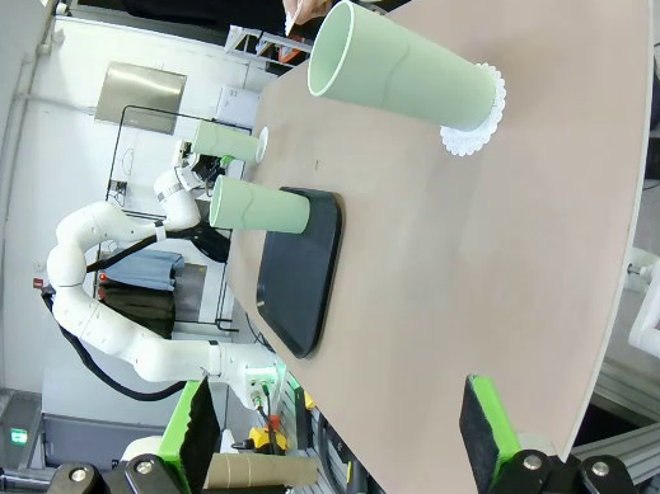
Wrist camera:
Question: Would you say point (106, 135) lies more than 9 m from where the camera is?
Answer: No

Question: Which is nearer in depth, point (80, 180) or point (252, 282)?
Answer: point (252, 282)

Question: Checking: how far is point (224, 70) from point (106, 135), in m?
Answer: 1.34

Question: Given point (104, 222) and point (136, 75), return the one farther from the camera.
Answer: point (136, 75)

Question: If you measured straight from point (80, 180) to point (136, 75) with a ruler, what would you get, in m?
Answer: 1.16

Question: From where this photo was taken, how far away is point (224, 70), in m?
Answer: 4.35

